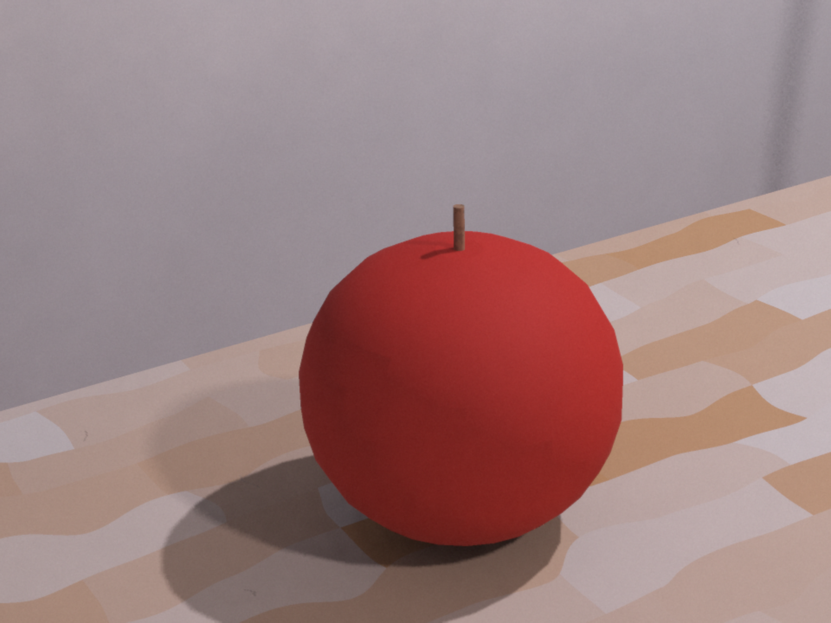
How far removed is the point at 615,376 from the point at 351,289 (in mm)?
62

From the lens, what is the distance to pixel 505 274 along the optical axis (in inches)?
13.39

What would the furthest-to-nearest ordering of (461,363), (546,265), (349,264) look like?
1. (349,264)
2. (546,265)
3. (461,363)

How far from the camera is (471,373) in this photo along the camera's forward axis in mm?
327

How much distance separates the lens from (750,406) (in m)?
0.423

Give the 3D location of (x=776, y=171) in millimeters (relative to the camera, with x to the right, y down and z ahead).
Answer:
(184, -71, 801)

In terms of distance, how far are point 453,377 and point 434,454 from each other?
1.7 centimetres

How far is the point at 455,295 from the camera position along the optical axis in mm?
334

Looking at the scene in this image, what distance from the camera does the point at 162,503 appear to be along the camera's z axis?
0.386 meters

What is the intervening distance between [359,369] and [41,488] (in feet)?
0.346

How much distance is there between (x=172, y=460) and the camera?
40.4 cm

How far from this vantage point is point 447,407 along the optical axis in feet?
1.072

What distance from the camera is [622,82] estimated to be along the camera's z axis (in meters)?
0.725

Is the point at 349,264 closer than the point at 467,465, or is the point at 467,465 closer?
the point at 467,465

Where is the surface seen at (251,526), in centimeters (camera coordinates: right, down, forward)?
(-3.9, 5.1, 37.5)

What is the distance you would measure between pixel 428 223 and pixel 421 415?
1.213ft

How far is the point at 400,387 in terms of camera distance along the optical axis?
329 mm

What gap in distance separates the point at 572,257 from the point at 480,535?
0.618ft

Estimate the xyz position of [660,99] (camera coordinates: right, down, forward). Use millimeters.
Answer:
(115, -100, 741)

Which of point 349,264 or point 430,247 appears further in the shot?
point 349,264

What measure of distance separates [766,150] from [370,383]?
1.657 feet

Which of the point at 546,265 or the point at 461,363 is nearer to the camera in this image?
the point at 461,363

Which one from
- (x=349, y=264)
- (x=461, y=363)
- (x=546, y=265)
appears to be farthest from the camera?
(x=349, y=264)
